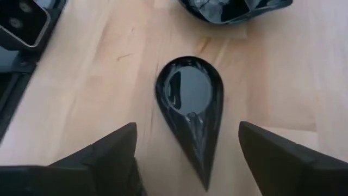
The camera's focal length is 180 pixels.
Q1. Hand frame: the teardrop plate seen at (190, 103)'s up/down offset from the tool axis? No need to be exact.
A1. 0.01 m up

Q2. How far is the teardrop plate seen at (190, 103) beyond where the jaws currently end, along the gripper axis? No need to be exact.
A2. 0.02 m

